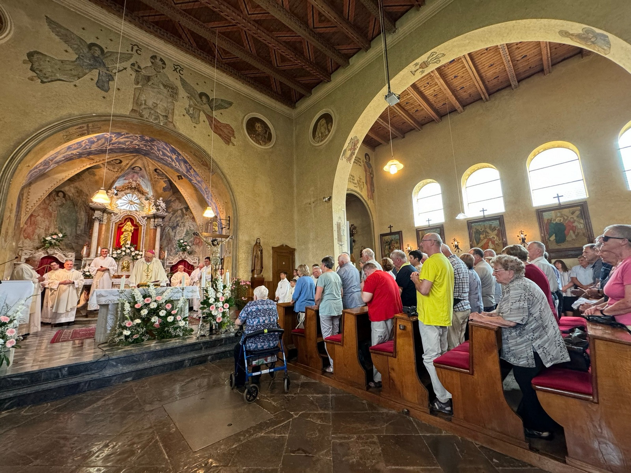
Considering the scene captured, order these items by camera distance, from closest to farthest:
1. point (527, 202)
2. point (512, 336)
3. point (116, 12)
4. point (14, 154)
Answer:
point (512, 336), point (14, 154), point (116, 12), point (527, 202)

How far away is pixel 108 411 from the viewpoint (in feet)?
10.1

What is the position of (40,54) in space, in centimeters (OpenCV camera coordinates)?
(-590, -391, 588)

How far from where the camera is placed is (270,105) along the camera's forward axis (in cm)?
984

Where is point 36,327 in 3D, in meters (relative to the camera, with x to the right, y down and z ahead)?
(-6.22, 2.03, 6.14)

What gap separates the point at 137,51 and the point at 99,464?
8.89 metres

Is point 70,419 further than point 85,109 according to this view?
No

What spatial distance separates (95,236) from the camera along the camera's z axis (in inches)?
406

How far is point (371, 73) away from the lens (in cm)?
774

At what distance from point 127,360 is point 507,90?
45.5 ft

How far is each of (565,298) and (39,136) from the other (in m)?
11.2

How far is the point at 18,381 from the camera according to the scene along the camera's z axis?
11.1 ft

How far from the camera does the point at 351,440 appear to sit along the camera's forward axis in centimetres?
243

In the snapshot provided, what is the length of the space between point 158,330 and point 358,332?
12.9 feet

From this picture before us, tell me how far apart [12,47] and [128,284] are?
18.7ft

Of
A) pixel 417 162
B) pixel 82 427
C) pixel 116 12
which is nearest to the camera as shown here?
pixel 82 427

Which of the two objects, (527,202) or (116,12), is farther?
(527,202)

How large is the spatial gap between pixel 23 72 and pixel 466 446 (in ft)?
31.2

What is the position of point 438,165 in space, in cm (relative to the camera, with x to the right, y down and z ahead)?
(526, -303, 1176)

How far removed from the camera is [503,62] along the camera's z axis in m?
8.98

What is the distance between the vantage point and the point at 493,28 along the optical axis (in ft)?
18.1

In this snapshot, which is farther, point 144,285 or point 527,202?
point 527,202

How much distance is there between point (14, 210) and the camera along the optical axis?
219 inches
